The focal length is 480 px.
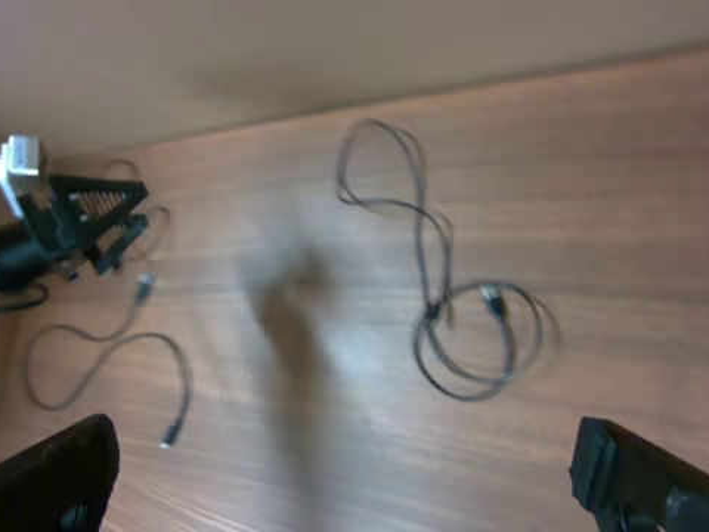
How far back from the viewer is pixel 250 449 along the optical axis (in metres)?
0.571

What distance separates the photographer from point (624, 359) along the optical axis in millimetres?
413

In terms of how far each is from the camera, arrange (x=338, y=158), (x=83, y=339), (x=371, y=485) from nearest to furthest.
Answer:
(x=371, y=485) → (x=338, y=158) → (x=83, y=339)

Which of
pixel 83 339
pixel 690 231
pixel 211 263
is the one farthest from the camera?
pixel 83 339

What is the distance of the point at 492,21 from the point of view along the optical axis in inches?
17.42

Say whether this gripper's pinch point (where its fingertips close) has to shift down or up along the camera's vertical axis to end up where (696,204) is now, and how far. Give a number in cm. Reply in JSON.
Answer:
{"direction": "up", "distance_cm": 8.8}

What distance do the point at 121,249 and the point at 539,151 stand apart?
17.63 inches

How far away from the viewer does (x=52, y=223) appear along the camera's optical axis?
1.321 feet

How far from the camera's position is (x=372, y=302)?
53.8cm

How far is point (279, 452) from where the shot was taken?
552 millimetres

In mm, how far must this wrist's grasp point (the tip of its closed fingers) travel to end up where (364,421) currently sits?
437

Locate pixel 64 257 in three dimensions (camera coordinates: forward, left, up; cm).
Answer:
(40.4, 24.7, 0.7)

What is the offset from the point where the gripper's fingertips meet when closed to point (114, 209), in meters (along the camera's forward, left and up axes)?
(0.325, 0.211, 0.085)

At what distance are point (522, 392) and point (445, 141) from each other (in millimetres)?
281

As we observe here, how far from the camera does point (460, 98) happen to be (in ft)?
1.782

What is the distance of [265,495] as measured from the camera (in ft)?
1.795

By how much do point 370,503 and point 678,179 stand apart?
1.396 feet

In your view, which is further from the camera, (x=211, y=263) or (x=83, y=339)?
(x=83, y=339)

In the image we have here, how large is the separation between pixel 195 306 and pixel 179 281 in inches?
2.10

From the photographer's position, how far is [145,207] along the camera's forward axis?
2.509 ft

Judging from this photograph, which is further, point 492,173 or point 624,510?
point 492,173

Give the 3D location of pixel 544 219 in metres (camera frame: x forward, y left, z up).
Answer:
(0.471, -0.187, 0.046)

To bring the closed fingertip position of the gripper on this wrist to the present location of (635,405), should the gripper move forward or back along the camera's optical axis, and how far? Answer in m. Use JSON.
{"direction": "forward", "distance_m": 0.307}

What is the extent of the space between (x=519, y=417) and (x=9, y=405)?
847 mm

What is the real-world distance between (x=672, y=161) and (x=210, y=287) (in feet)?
1.810

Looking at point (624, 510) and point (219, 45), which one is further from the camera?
point (219, 45)

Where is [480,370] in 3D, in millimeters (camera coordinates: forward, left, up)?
(467, -123, -102)
